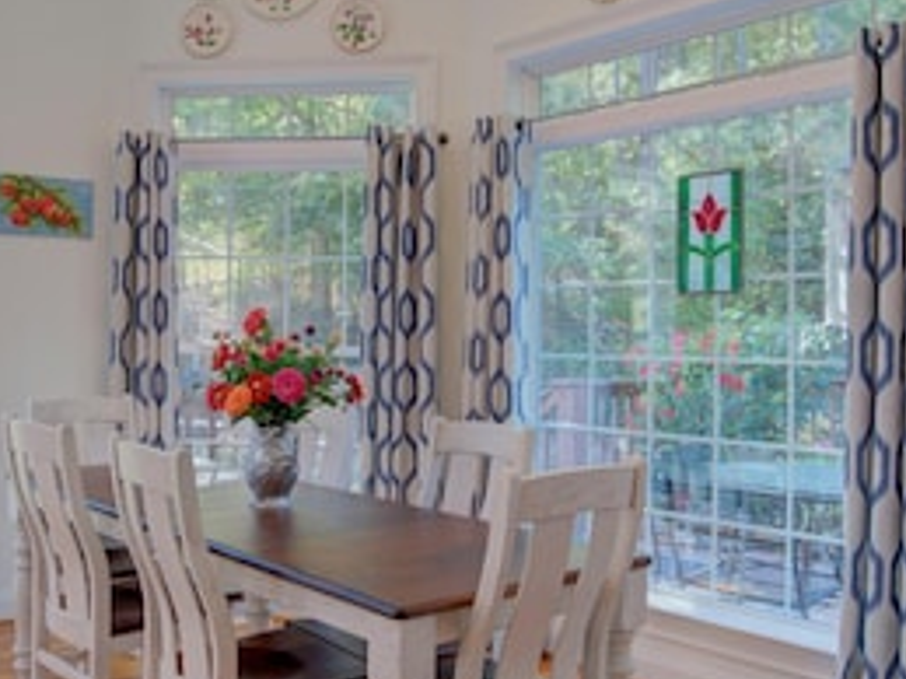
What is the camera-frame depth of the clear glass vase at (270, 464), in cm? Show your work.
Edge pixels: (270, 425), (270, 504)
True size across the line of sight ≈ 23.4 cm
Apparent size = 504 − 425 = 79 px
Focal length ≈ 1010 px
Distance = focal length × true size / apparent size = 1010 × 23.4 / 79 = 299.2 cm
